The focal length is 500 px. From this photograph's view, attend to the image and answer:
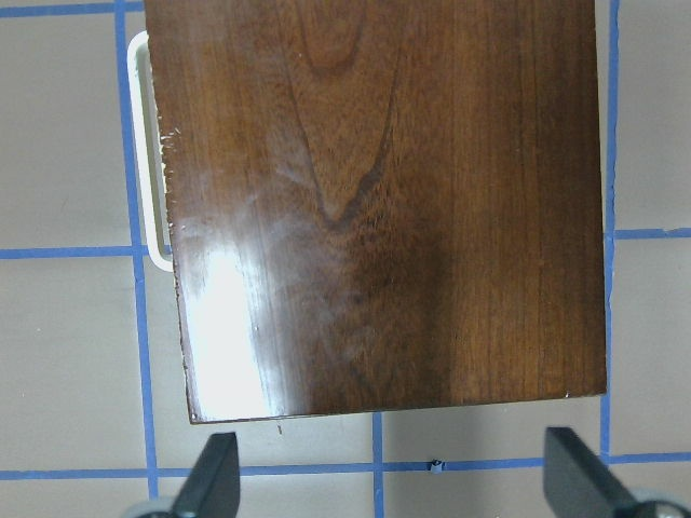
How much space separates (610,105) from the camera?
0.50 m

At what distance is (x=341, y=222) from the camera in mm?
298

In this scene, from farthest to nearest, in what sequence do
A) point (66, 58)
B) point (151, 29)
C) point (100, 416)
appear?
point (100, 416)
point (66, 58)
point (151, 29)

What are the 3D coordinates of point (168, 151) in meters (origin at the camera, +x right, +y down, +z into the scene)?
(-0.105, -0.064, 0.294)

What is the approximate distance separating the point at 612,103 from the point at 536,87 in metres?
0.27

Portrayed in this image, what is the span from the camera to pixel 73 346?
0.52 metres

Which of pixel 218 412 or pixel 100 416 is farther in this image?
pixel 100 416

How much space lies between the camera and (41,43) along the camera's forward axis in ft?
1.62

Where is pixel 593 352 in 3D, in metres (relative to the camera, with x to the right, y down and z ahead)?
(0.149, 0.056, 0.304)

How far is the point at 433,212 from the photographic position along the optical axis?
29.8cm

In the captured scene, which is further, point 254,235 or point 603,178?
point 603,178

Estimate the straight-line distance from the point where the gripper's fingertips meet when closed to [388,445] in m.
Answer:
0.40

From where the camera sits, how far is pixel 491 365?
30.6 cm

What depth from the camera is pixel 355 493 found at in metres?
0.54

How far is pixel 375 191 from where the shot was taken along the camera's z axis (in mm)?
297

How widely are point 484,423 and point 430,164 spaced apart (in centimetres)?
34.0

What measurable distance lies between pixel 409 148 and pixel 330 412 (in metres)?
0.17

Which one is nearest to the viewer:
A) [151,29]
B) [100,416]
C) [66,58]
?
[151,29]

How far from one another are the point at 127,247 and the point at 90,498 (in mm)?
276

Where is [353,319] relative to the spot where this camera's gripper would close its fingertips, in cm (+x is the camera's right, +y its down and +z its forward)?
(-0.9, -2.2, 14.4)

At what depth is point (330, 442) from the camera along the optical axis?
529 millimetres

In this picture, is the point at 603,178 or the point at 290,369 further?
the point at 603,178

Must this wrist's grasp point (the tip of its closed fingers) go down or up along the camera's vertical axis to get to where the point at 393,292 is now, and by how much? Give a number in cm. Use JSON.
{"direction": "up", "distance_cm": 3.8}

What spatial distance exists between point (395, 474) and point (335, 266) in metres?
0.33

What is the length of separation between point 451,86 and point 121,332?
0.41 meters

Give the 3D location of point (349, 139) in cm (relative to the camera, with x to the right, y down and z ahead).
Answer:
(0.1, -7.1, 29.4)

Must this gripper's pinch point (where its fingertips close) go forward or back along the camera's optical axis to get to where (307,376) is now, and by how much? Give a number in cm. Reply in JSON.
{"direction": "forward", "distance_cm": 14.7}
